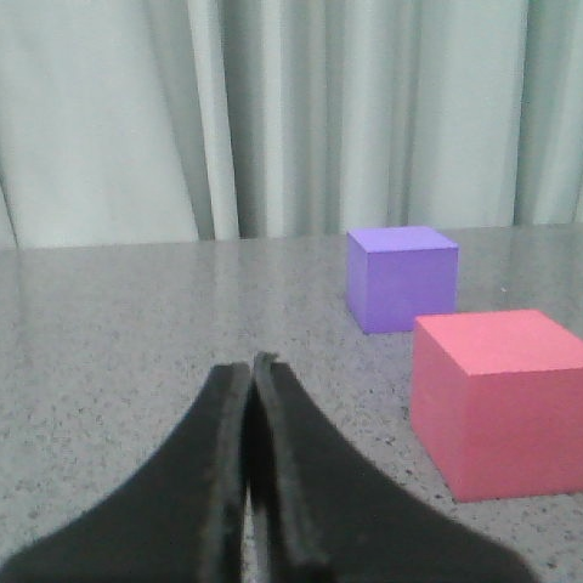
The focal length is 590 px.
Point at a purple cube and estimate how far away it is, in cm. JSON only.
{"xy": [402, 277], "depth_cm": 39.3}
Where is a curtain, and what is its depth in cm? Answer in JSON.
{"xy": [103, 122], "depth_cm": 61.1}
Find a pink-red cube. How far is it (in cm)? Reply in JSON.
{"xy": [514, 402], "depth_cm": 23.2}
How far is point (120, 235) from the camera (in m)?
0.651
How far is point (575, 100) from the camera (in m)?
0.633
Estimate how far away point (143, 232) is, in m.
0.651
